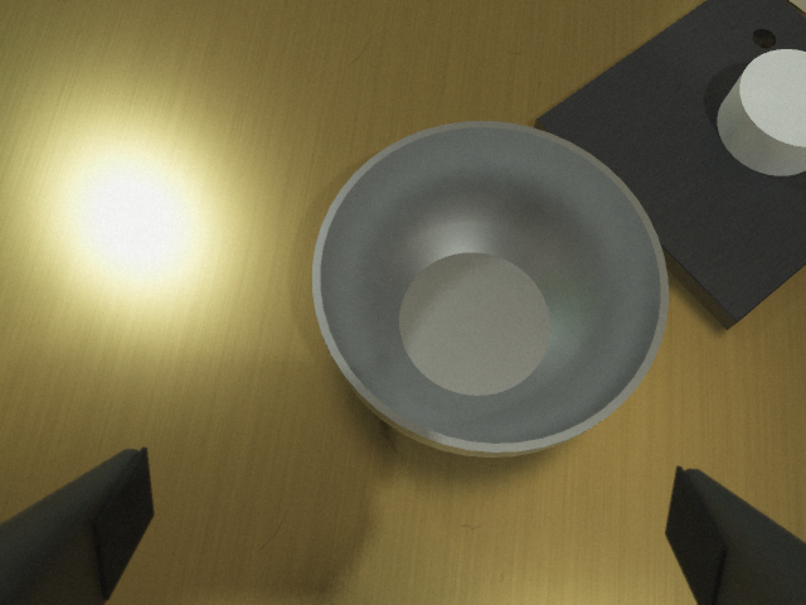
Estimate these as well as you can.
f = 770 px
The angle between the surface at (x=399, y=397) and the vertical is 43°.
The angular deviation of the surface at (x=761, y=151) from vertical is 0°.
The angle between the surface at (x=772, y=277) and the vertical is 90°.
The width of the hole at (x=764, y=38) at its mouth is 1.0 centimeters.
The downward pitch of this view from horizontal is 69°.
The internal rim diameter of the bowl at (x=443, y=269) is 10.8 centimeters.
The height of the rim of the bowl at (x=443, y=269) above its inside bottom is 4.7 centimeters.
